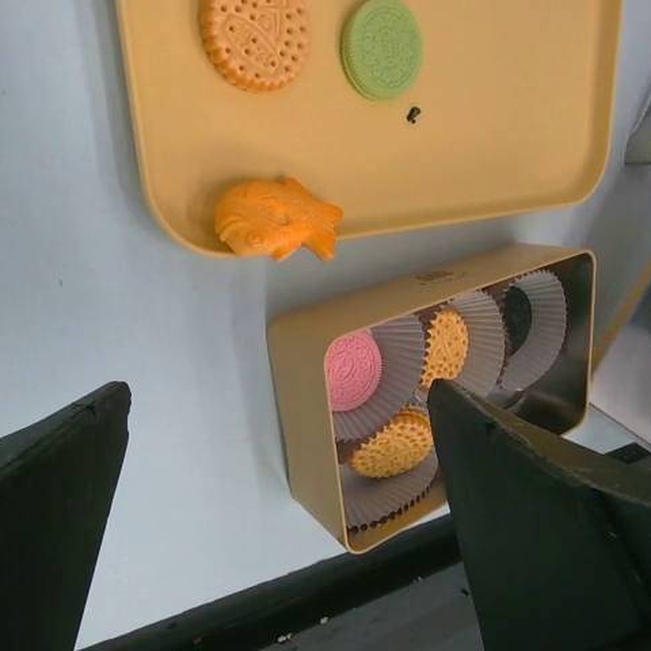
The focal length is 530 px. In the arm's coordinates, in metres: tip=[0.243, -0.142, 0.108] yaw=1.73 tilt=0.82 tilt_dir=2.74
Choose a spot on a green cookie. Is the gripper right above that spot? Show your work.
Green cookie: pixel (383, 44)
Where the gripper would land: (168, 328)
Offset right in the image ≈ 0.107 m
Offset up in the image ≈ 0.128 m
Image right, in the arm's axes = (cos(yaw), sin(yaw)) = (cos(1.73), sin(1.73)) = (-0.159, 0.987)
Image up, in the arm's axes = (-sin(yaw), cos(yaw)) = (-0.987, -0.159)
Move = offset right · image right + offset up · image up = 0.107 · (-0.159, 0.987) + 0.128 · (-0.987, -0.159) = (-0.143, 0.085) m
Goal = tip + move = (0.243, -0.142) + (-0.143, 0.085) = (0.100, -0.057) m
Length of the move = √((-0.143)² + 0.085²) = 0.166 m
Lined up (within 0.02 m)? 0.166 ≥ 0.02, so no
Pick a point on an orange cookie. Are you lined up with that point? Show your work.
Orange cookie: pixel (257, 40)
Where the gripper would land: (168, 328)
Offset right in the image ≈ 0.038 m
Offset up in the image ≈ 0.119 m
Image right, in the arm's axes = (cos(yaw), sin(yaw)) = (cos(1.73), sin(1.73)) = (-0.159, 0.987)
Image up, in the arm's axes = (-sin(yaw), cos(yaw)) = (-0.987, -0.159)
Move = offset right · image right + offset up · image up = 0.038 · (-0.159, 0.987) + 0.119 · (-0.987, -0.159) = (-0.123, 0.019) m
Goal = tip + move = (0.243, -0.142) + (-0.123, 0.019) = (0.120, -0.123) m
Length of the move = √((-0.123)² + 0.019²) = 0.124 m
Lined up (within 0.02 m)? 0.124 ≥ 0.02, so no
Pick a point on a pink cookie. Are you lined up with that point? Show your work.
Pink cookie: pixel (353, 360)
Where the gripper would land: (168, 328)
Offset right in the image ≈ 0.085 m
Offset up in the image ≈ -0.022 m
Image right, in the arm's axes = (cos(yaw), sin(yaw)) = (cos(1.73), sin(1.73)) = (-0.159, 0.987)
Image up, in the arm's axes = (-sin(yaw), cos(yaw)) = (-0.987, -0.159)
Move = offset right · image right + offset up · image up = 0.085 · (-0.159, 0.987) + (-0.022) · (-0.987, -0.159) = (0.008, 0.087) m
Goal = tip + move = (0.243, -0.142) + (0.008, 0.087) = (0.251, -0.055) m
Length of the move = √(0.008² + 0.087²) = 0.087 m
Lined up (within 0.02 m)? 0.087 ≥ 0.02, so no
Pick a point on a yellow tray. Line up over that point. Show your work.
Yellow tray: pixel (513, 94)
Where the gripper would land: (168, 328)
Offset right in the image ≈ 0.211 m
Offset up in the image ≈ 0.117 m
Image right, in the arm's axes = (cos(yaw), sin(yaw)) = (cos(1.73), sin(1.73)) = (-0.159, 0.987)
Image up, in the arm's axes = (-sin(yaw), cos(yaw)) = (-0.987, -0.159)
Move = offset right · image right + offset up · image up = 0.211 · (-0.159, 0.987) + 0.117 · (-0.987, -0.159) = (-0.149, 0.190) m
Goal = tip + move = (0.243, -0.142) + (-0.149, 0.190) = (0.094, 0.048) m
Length of the move = √((-0.149)² + 0.190²) = 0.241 m
Lined up to begin with (within 0.02 m)? 0.241 ≥ 0.02, so no
